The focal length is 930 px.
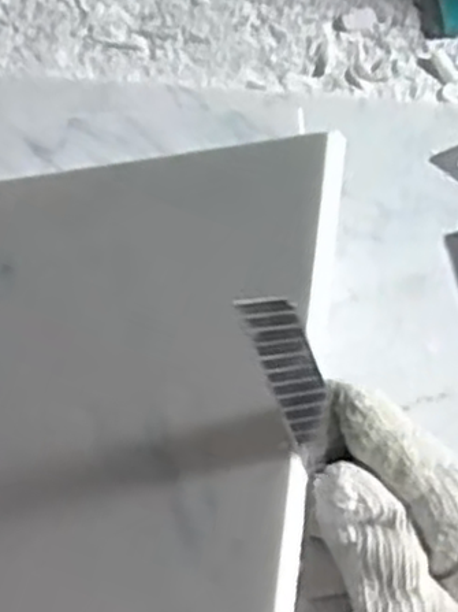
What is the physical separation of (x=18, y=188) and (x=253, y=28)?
0.176 meters

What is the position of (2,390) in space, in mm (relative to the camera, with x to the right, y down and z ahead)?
(-87, 33, 352)

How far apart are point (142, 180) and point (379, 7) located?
8.48 inches

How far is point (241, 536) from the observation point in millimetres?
282

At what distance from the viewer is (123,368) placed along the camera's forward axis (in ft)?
1.066

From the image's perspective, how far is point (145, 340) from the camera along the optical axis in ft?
1.065

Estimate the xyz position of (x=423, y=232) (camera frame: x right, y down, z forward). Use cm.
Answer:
(9.3, -3.5, 45.2)

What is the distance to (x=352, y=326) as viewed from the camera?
43.5cm

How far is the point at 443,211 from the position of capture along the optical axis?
1.495 feet

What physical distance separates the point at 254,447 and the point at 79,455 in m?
0.069

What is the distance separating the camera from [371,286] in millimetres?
442

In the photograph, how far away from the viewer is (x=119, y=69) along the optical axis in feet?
1.581

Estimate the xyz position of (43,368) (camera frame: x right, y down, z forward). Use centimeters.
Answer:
(-6.9, 2.4, 34.3)

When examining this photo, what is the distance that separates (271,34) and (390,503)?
11.38 inches

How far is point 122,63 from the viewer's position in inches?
19.03

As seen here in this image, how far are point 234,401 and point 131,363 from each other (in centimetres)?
4.6

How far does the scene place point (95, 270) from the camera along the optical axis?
345mm

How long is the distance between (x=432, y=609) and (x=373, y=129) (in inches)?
10.32
